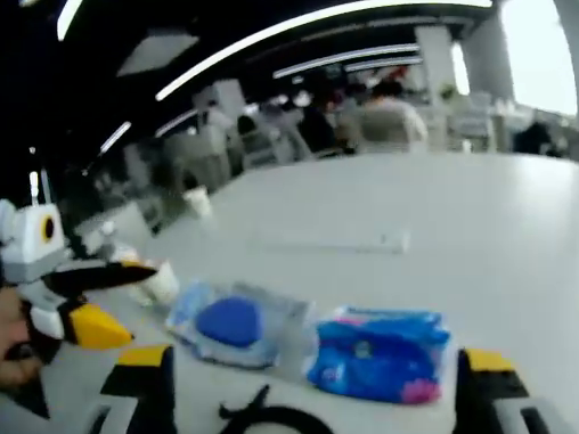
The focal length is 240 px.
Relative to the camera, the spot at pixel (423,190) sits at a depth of 49.9 cm.
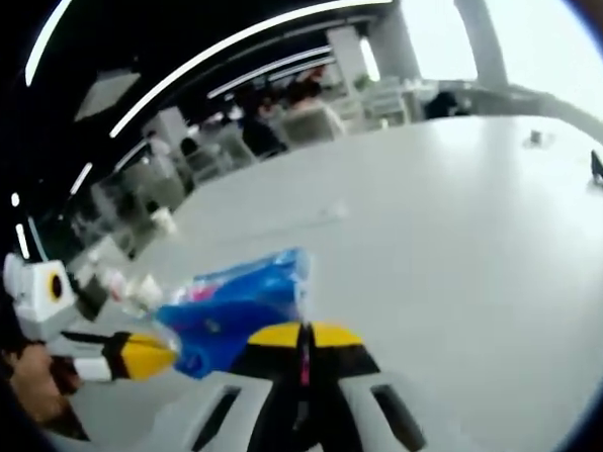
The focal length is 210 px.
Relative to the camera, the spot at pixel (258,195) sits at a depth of 62.9 cm.
